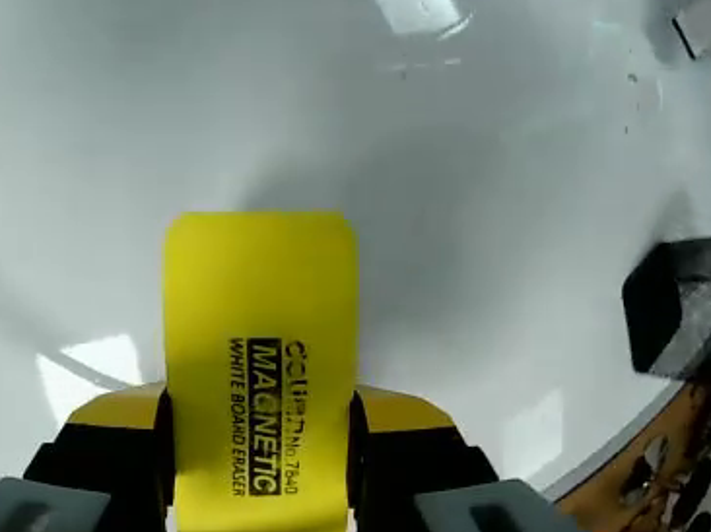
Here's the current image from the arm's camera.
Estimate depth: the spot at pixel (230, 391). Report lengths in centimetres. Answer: 10.1 centimetres
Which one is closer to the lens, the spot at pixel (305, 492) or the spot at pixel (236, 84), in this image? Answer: the spot at pixel (305, 492)
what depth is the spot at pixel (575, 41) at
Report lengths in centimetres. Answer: 23.2 centimetres
